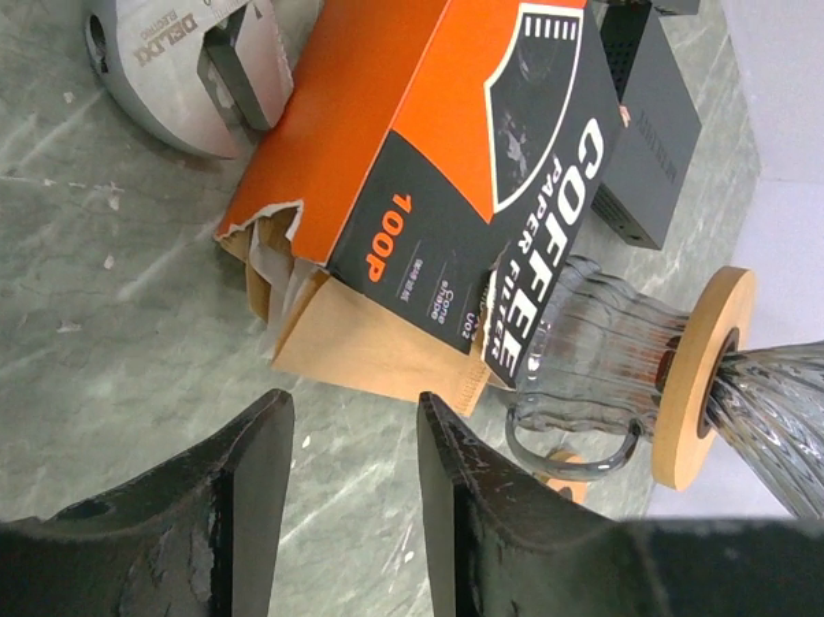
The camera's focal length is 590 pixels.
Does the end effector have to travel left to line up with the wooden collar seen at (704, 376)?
no
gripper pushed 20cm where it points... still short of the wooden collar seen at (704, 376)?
no
